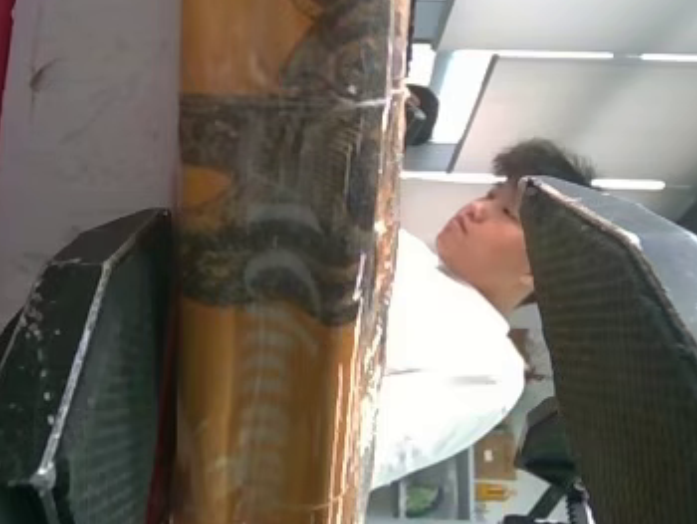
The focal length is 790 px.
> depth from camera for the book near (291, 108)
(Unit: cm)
About 8 cm.
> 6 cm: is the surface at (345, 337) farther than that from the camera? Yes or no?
yes
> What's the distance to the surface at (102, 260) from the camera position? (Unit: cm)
About 8 cm.
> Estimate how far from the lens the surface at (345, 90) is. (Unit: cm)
Approximately 8 cm.
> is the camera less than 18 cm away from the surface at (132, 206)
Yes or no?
yes
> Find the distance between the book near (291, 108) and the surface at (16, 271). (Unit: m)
Just about 0.05 m.
